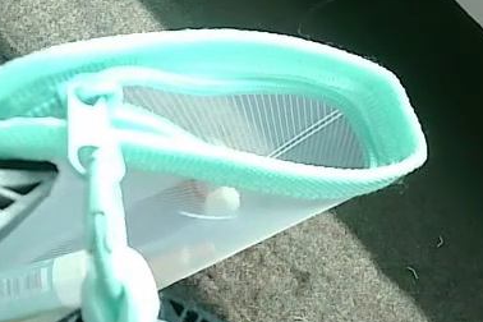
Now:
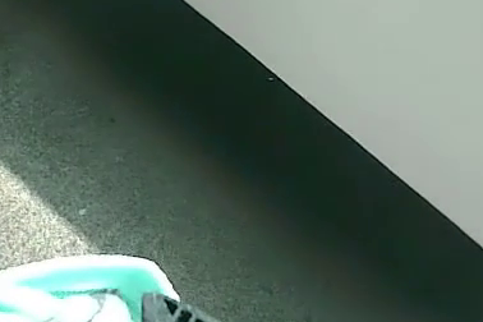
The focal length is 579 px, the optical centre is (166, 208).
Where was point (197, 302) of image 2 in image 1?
hidden
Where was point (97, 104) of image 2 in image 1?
out of view
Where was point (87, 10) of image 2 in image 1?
out of view
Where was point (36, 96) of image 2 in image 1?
out of view
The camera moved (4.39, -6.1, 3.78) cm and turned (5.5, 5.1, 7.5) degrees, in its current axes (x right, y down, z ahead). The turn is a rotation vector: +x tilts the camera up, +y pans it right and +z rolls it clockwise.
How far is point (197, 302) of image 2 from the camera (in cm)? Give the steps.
In image 1: hidden, so can't triangulate
Depth by eye ≈ 34.9 cm
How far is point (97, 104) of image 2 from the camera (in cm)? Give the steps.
In image 1: out of view, so can't triangulate
Depth by eye ≈ 39.7 cm
